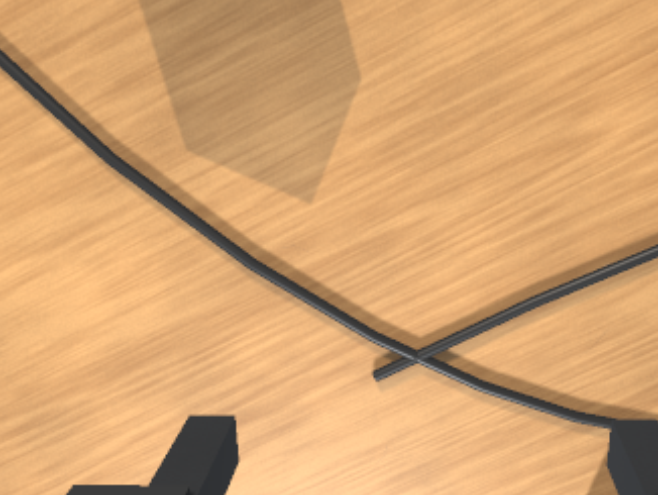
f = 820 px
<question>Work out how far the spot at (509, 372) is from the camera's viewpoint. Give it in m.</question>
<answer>0.225 m or so.</answer>
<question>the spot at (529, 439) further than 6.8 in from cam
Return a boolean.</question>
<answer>True</answer>
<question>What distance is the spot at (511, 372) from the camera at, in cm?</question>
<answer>It's 22.5 cm away.</answer>
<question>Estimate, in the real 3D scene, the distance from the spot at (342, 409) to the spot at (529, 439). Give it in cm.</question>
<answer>It comes to 5.5 cm.</answer>
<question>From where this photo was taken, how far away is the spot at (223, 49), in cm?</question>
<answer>Approximately 21.3 cm.</answer>
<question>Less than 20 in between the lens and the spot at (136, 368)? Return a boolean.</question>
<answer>True</answer>
